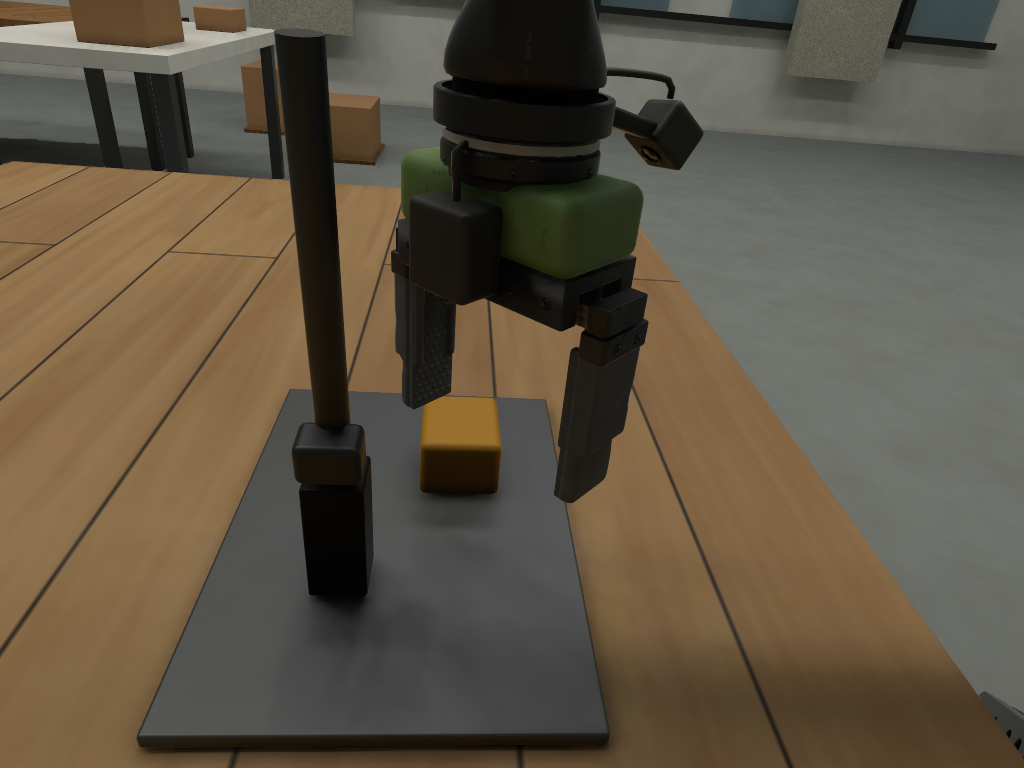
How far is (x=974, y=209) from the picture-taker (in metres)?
4.81

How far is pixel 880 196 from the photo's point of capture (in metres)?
4.92

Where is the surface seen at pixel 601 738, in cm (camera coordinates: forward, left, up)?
(29.4, -3.9, -15.6)

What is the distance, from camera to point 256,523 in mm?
386

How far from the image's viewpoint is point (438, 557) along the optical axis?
0.38m

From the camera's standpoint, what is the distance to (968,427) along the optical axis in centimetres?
211.9

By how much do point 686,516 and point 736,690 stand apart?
4.97 inches

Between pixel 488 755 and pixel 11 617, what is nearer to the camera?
pixel 488 755

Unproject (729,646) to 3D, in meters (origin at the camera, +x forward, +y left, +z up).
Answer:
(0.349, -0.114, -0.137)

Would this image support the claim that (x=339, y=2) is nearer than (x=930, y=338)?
No

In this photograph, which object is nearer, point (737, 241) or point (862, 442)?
point (862, 442)

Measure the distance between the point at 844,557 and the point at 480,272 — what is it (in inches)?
12.21

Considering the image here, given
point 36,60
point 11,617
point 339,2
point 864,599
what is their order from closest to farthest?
point 11,617 → point 864,599 → point 36,60 → point 339,2

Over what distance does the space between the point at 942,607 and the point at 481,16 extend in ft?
5.44

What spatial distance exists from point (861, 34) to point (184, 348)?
7.49m

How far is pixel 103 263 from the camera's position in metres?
0.71

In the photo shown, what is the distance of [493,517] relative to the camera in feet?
1.34

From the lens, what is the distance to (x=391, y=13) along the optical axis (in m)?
6.25

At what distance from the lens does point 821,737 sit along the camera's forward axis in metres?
0.31

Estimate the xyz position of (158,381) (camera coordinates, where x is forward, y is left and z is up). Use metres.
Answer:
(0.522, 0.276, 0.002)

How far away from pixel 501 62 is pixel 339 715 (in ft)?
0.88

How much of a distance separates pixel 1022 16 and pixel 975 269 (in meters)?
4.95

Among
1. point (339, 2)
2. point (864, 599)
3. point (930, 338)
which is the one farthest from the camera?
point (339, 2)
